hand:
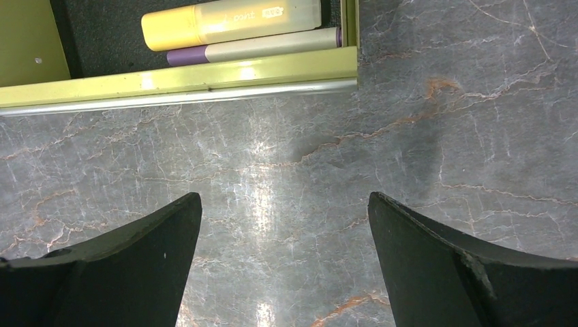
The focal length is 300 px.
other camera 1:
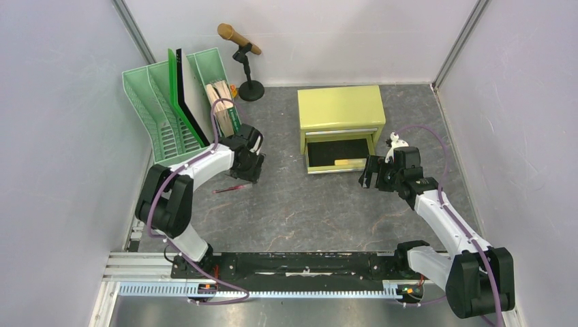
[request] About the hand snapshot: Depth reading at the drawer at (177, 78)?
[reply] About 15.2 centimetres
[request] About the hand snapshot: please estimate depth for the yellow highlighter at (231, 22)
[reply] About 17.9 centimetres
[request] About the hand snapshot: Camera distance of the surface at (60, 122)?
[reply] About 27.1 centimetres
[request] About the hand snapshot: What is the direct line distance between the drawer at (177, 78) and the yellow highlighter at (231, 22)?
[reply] About 5.5 centimetres
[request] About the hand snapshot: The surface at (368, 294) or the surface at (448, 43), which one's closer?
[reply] The surface at (448, 43)
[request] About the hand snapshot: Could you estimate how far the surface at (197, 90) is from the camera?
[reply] About 15.7 centimetres
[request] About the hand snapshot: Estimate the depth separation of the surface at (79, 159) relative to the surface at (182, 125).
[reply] About 3.8 centimetres
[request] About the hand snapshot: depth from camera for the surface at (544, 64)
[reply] About 16.3 centimetres
